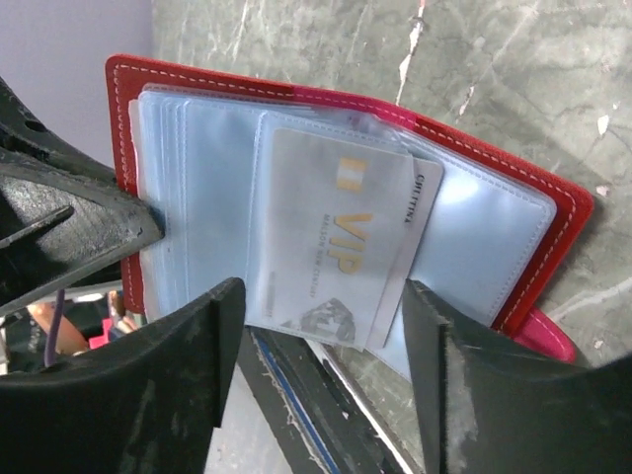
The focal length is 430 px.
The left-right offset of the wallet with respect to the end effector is 3.8 cm to the left.
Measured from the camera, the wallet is 13.2 cm away.
